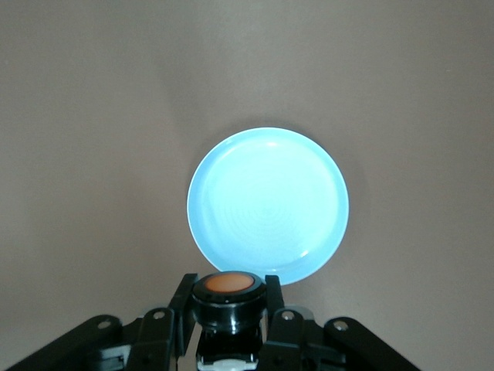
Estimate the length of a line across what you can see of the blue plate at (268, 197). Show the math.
Physical size ≈ 18.5 cm
Edges: (190, 187), (346, 220)
Size in pixels = sqrt((346 - 190)^2 + (220 - 187)^2) = 159 px
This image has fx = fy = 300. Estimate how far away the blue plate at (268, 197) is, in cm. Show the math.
Depth = focal length * physical size / size in pixels = 300 * 18.5 / 159 = 34.9 cm
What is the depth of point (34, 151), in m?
0.364
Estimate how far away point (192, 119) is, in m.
0.353
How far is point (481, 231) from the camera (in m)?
0.358
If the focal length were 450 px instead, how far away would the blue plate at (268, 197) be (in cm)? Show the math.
Depth = focal length * physical size / size in pixels = 450 * 18.5 / 159 = 52.4 cm
